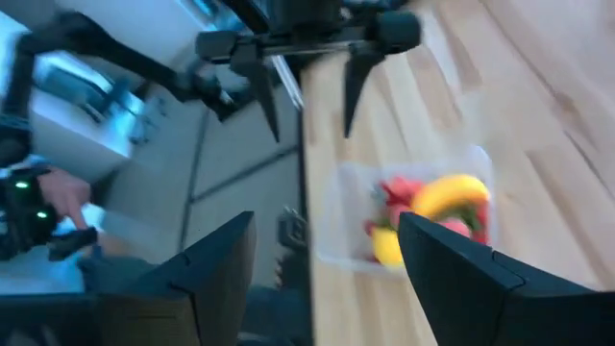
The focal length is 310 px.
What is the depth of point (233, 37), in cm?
24.8
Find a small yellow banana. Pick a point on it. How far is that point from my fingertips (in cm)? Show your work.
Where the fingertips would meet: at (337, 225), depth ≈ 10.9 cm
Small yellow banana: at (457, 190), depth ≈ 36.6 cm
Forward = object depth - fingertip depth = 36.6 - 10.9 = 25.7 cm
Right of the fingertips ≈ 16.6 cm
Down from the fingertips ≈ 0.3 cm
Total distance = √(forward² + right² + down²) = √(25.7² + 16.6² + 0.3²) = 30.6 cm
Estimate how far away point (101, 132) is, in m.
3.59
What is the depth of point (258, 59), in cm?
25.2
